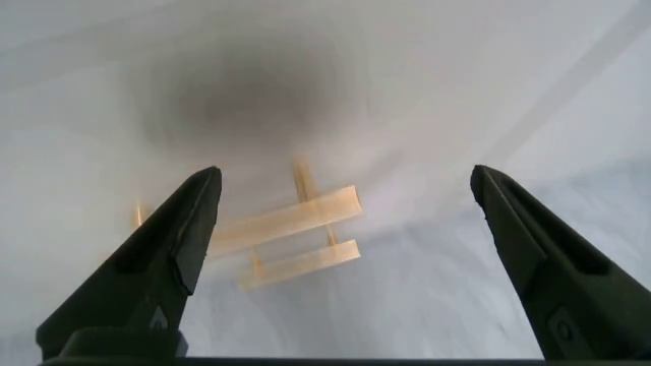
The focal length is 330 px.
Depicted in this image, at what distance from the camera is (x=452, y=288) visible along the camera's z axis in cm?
59.5

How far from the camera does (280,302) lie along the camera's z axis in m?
0.618

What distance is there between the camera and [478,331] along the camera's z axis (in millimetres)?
573

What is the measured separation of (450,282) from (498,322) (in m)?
0.103

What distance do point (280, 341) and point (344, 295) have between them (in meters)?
0.141

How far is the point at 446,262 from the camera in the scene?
609 millimetres

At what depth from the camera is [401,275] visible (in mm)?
610

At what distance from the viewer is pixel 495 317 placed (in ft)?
1.893

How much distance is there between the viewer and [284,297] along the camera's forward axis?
0.619 metres

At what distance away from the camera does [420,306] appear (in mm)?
591

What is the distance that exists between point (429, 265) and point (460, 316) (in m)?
0.098

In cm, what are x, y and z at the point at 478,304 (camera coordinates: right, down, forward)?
(27.0, 21.4, 58.4)

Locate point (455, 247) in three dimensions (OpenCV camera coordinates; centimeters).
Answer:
(24.0, 11.9, 61.4)

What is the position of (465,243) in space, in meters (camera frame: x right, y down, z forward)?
(0.259, 0.111, 0.614)

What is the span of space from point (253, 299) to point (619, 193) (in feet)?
2.313

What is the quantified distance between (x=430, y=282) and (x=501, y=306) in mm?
126

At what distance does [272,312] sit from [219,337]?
108 millimetres

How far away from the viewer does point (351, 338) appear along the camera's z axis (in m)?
0.588
